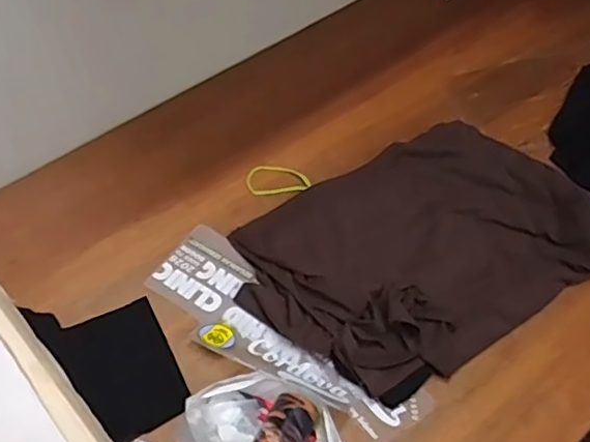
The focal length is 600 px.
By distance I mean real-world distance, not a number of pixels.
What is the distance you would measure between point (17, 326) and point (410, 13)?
109.0 centimetres

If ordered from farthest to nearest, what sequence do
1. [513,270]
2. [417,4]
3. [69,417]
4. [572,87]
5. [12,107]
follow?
[417,4]
[572,87]
[12,107]
[513,270]
[69,417]

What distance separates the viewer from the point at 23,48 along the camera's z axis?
1.084 meters

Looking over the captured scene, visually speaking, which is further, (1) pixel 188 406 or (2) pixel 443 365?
(2) pixel 443 365

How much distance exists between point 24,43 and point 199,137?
0.358 m

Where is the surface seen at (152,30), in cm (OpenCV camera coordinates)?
(-27.3, -36.1, 115.2)

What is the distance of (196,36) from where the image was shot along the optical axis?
1.179 metres

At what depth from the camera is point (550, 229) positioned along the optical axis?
3.260 feet

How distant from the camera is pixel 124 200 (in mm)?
1023

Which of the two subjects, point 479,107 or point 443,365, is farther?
point 479,107

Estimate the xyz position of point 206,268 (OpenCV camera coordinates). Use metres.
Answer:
(-0.141, 0.076, 0.937)

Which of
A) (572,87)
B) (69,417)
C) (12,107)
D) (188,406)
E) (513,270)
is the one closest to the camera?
(69,417)

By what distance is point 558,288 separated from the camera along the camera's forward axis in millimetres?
965

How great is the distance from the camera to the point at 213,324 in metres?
0.873

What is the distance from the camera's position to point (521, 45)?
4.388ft

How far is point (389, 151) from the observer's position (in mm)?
1058

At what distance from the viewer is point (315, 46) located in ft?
4.304

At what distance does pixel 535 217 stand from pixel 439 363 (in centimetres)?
31.3

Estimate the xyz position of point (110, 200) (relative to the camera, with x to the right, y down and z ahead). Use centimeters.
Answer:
(-32.2, -3.6, 102.3)

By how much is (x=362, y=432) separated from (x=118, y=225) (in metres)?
0.513

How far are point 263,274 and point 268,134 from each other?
0.343 m

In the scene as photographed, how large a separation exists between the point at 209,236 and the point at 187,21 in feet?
1.479

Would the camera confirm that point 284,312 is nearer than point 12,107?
Yes
